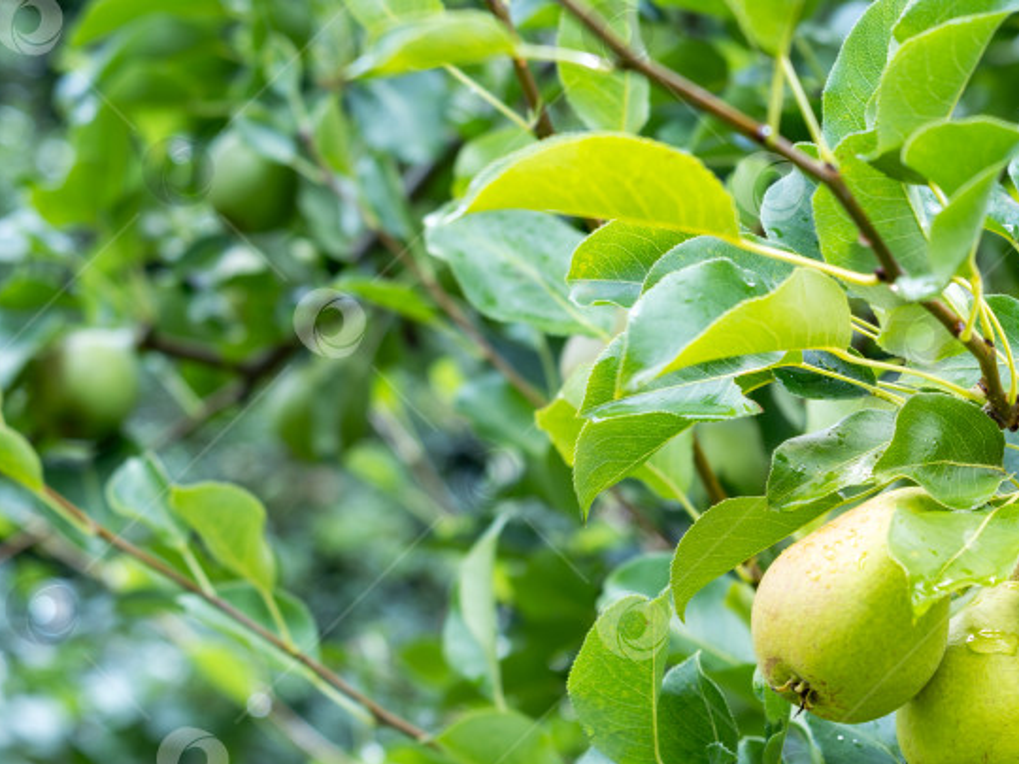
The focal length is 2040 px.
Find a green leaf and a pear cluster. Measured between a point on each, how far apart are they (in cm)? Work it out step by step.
Green leaf: at (608, 183), depth ≈ 53.0 cm
Pear cluster: at (1001, 638), depth ≈ 60.4 cm
Difference in the image plane ≈ 16.6 cm
Depth difference = 60.4 - 53.0 = 7.4 cm
Distance = sqrt(difference in the image plane^2 + depth difference^2) = sqrt(16.6^2 + 7.4^2) = 18.2 cm
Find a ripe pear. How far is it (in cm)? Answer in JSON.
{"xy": [846, 619], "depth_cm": 58.1}
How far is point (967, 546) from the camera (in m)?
0.554
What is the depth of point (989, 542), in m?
0.554
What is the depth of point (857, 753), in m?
0.724
